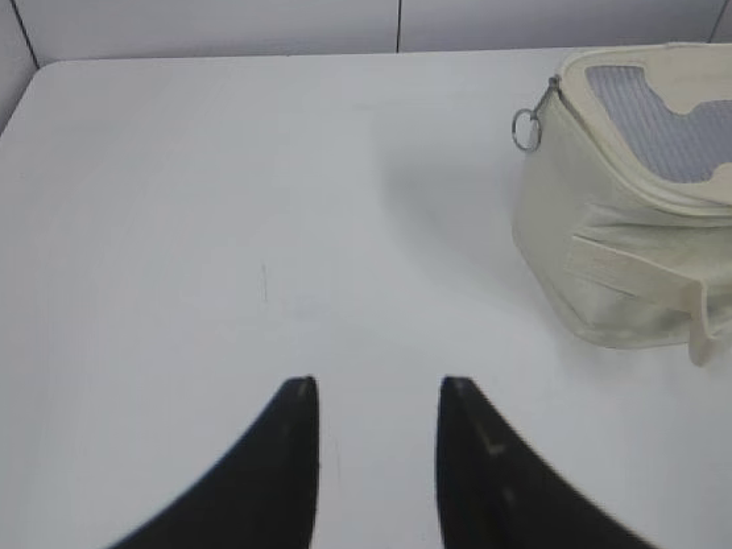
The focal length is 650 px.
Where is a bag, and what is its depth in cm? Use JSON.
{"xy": [648, 228], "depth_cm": 37.3}
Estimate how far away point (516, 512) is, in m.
0.075
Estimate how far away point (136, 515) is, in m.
0.359
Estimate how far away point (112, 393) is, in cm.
41.3
